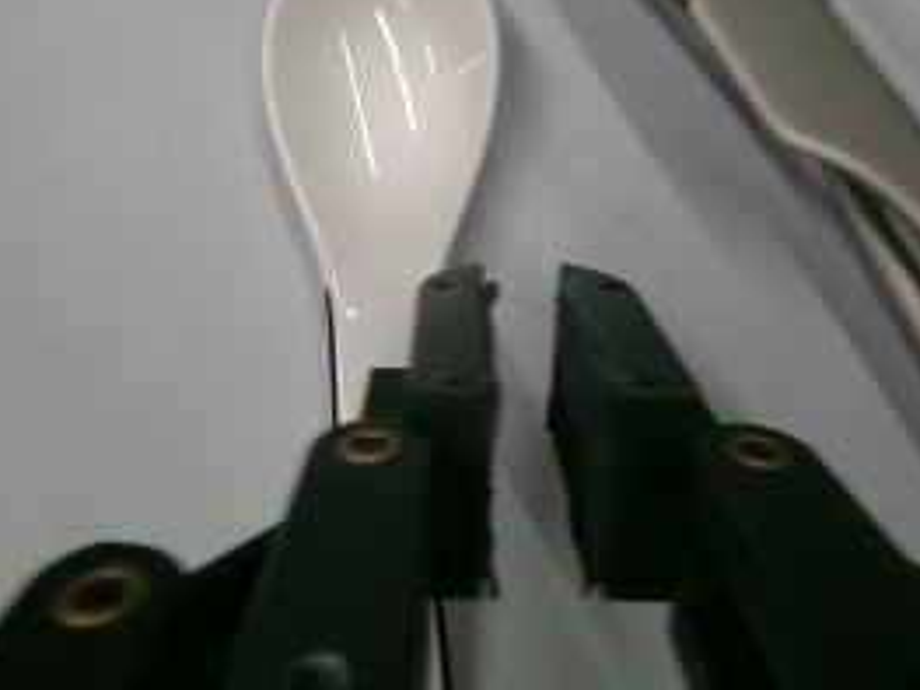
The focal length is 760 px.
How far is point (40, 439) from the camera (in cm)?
13.1
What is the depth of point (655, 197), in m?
0.13
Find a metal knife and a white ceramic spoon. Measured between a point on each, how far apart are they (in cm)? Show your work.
Metal knife: at (820, 96), depth ≈ 11.5 cm
White ceramic spoon: at (386, 78), depth ≈ 14.4 cm
Offset in the image plane ≈ 6.9 cm
Depth offset = 14.4 - 11.5 = 2.9 cm
Distance = √(offset in the image plane² + depth offset²) = √(6.9² + 2.9²) = 7.5 cm
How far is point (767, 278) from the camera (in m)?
0.13
